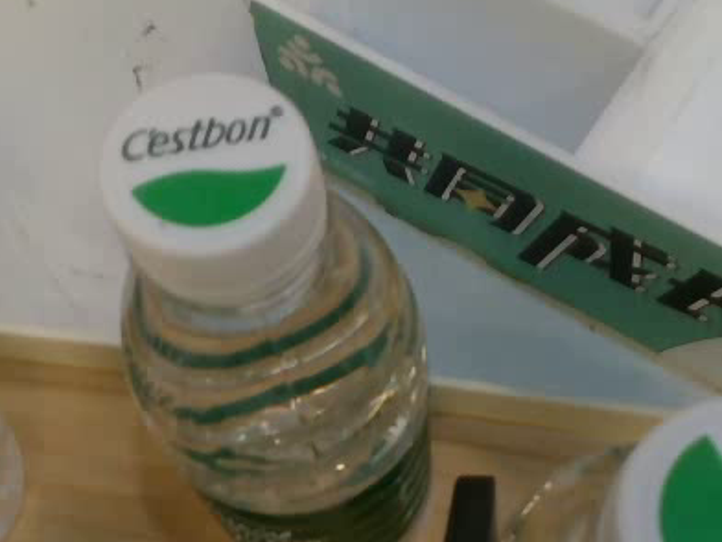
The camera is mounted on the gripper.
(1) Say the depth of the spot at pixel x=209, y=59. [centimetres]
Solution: 41.0
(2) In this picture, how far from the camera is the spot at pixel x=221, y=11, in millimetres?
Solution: 418
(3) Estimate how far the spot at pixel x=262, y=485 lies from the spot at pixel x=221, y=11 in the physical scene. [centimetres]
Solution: 24.5
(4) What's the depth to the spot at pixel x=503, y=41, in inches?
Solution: 13.1
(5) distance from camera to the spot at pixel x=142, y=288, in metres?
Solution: 0.186
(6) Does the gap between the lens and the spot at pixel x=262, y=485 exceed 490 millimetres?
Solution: no
